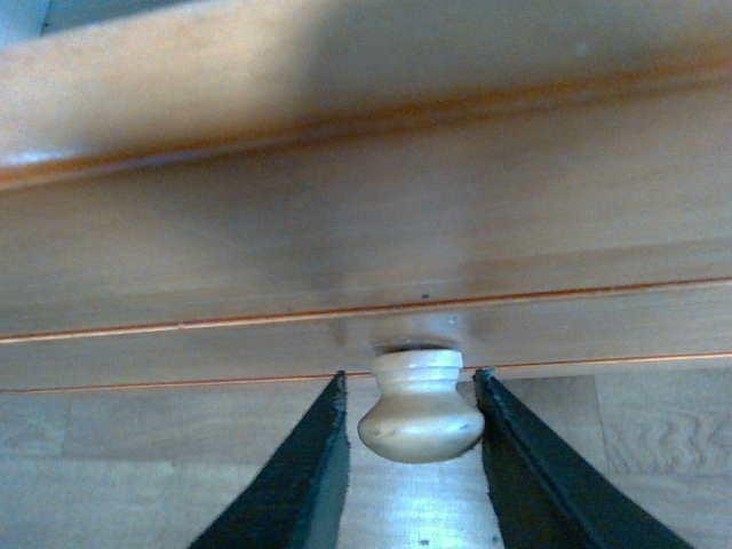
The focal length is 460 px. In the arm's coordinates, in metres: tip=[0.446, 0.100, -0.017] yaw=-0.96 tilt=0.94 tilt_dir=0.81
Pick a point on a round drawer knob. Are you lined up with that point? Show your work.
Round drawer knob: pixel (419, 408)
Going straight down, the gripper lands at: (402, 382)
Offset right in the image ≈ 0.005 m
Offset up in the image ≈ -0.007 m
Image right, in the arm's axes = (cos(yaw), sin(yaw)) = (cos(-0.96), sin(-0.96)) = (0.574, -0.819)
Image up, in the arm's axes = (-sin(yaw), cos(yaw)) = (0.819, 0.574)
Move = offset right × image right + offset up × image up = 0.005 × (0.574, -0.819) + (-0.007) × (0.819, 0.574) = (-0.003, -0.008) m
Target = tip + move = (0.446, 0.100) + (-0.003, -0.008) = (0.443, 0.092) m
Distance to move = √((-0.003)² + (-0.008)²) = 0.009 m
Lined up (within 0.02 m)? 0.009 < 0.02, so yes
